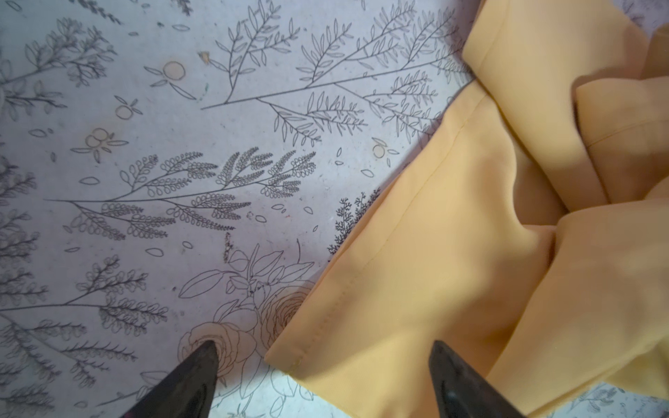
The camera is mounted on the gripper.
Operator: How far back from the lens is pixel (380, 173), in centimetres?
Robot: 13.5 cm
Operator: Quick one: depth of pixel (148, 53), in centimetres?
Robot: 10.4 cm
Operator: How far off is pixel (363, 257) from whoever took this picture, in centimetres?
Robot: 12.9 cm
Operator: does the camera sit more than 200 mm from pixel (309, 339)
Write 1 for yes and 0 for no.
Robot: 0
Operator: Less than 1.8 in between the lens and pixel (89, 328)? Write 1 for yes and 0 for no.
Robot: 0
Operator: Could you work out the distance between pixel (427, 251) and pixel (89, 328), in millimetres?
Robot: 166 mm
